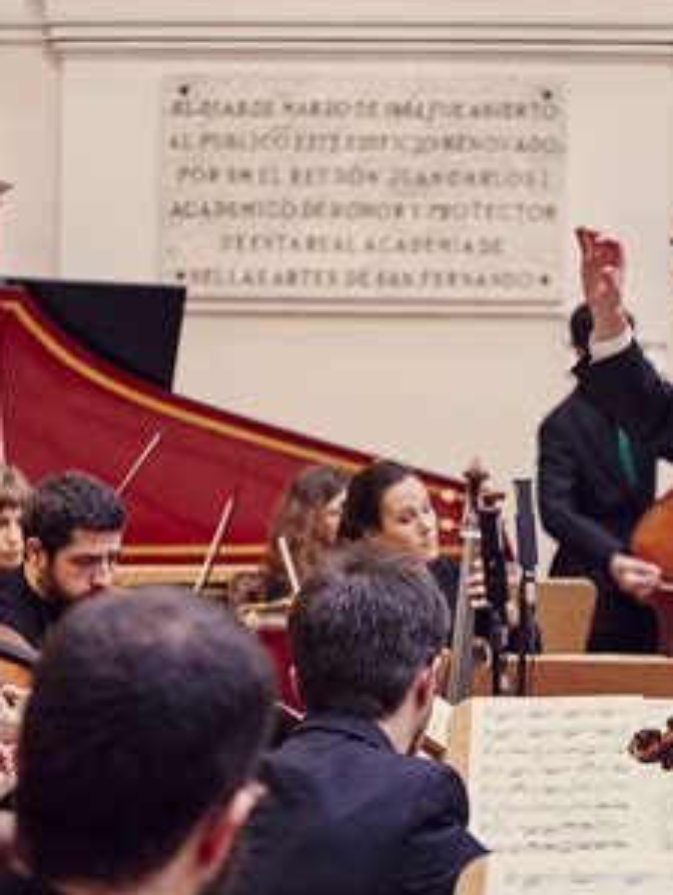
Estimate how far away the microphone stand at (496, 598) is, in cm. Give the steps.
Opposite edges: (492, 504), (498, 694)
True span ≈ 34.2 cm
Span in pixels = √((498 − 492)² + (694 − 504)²) = 190 px
Focal length ≈ 2790 px
Distance from the camera = focal length × true span ÷ span in pixels = 2790 × 34.2 ÷ 190 = 502.2 cm
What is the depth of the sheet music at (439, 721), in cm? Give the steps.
Opposite edges: (445, 699), (434, 743)
True span ≈ 6.4 cm
Span in pixels = √((445 − 434)² + (743 − 699)²) = 45 px
Distance from the camera = focal length × true span ÷ span in pixels = 2790 × 6.4 ÷ 45 = 396.8 cm
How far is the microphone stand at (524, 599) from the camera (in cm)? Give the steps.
Opposite edges: (526, 477), (527, 693)
True span ≈ 39.2 cm
Span in pixels = √((527 − 526)² + (693 − 477)²) = 216 px
Distance from the camera = focal length × true span ÷ span in pixels = 2790 × 39.2 ÷ 216 = 506.3 cm
